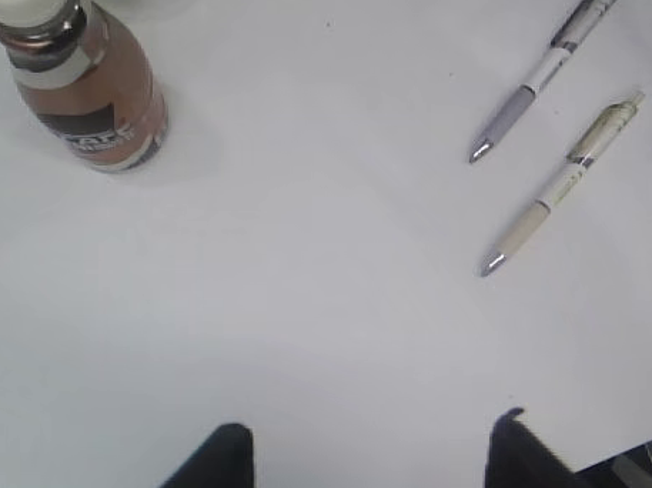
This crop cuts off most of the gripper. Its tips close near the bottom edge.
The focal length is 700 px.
Prompt: Say whether the pen at pixel column 617, row 117 is left of the gripper.
Response: no

Prompt: Would moving the gripper 100 millimetres in its pointing direction leave it still before the pen at pixel column 617, row 117?
Response: yes

